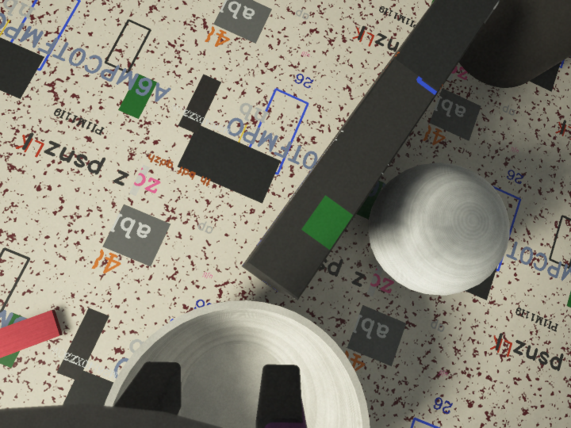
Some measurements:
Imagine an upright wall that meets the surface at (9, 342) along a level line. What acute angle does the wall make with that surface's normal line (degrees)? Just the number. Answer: 0
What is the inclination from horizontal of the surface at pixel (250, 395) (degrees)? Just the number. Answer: 0
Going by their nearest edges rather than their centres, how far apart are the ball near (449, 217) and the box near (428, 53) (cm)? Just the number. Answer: 1.5
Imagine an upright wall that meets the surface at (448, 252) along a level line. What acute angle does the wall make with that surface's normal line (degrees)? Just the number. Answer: 30
